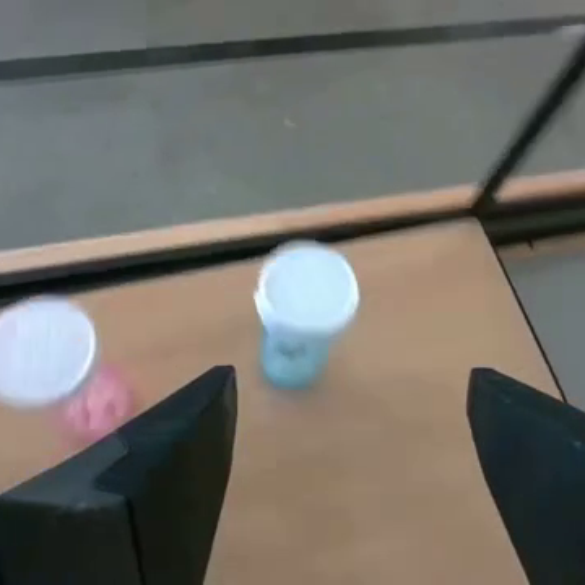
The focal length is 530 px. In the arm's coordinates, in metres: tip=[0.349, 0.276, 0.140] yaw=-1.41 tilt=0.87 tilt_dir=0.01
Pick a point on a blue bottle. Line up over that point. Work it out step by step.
Blue bottle: pixel (303, 317)
Spot straight below the gripper: (298, 467)
Error right in the picture ≈ -0.008 m
Error up in the picture ≈ 0.025 m
Picture right, in the arm's axes = (cos(yaw), sin(yaw)) = (cos(-1.41), sin(-1.41)) = (0.160, -0.987)
Picture up, in the arm's axes = (-sin(yaw), cos(yaw)) = (0.987, 0.160)
Move = error right × picture right + error up × picture up = -0.008 × (0.160, -0.987) + 0.025 × (0.987, 0.160) = (0.023, 0.012) m
Goal = tip + move = (0.349, 0.276) + (0.023, 0.012) = (0.372, 0.288) m
Length of the move = √(0.023² + 0.012²) = 0.026 m
Lined up already (within 0.02 m)? 0.026 ≥ 0.02, so no
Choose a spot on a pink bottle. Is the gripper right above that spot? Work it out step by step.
Pink bottle: pixel (49, 366)
Spot straight below the gripper: (298, 467)
Error right in the picture ≈ -0.068 m
Error up in the picture ≈ 0.008 m
Picture right, in the arm's axes = (cos(yaw), sin(yaw)) = (cos(-1.41), sin(-1.41)) = (0.160, -0.987)
Picture up, in the arm's axes = (-sin(yaw), cos(yaw)) = (0.987, 0.160)
Move = error right × picture right + error up × picture up = -0.068 × (0.160, -0.987) + 0.008 × (0.987, 0.160) = (-0.003, 0.068) m
Goal = tip + move = (0.349, 0.276) + (-0.003, 0.068) = (0.346, 0.344) m
Length of the move = √((-0.003)² + 0.068²) = 0.068 m
Lined up (within 0.02 m)? 0.068 ≥ 0.02, so no
